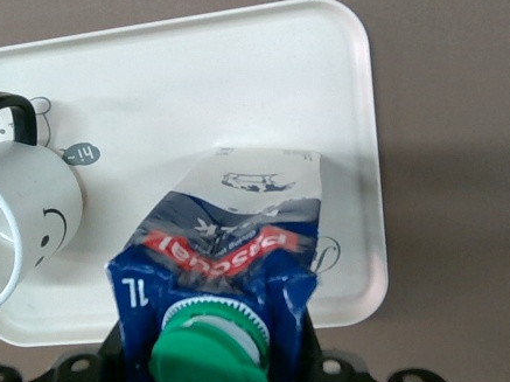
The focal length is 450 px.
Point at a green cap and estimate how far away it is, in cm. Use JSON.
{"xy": [209, 354], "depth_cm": 10.9}
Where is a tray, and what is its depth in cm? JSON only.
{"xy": [134, 101], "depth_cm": 30.9}
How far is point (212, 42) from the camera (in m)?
0.295
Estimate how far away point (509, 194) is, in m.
0.297
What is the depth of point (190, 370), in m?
0.111
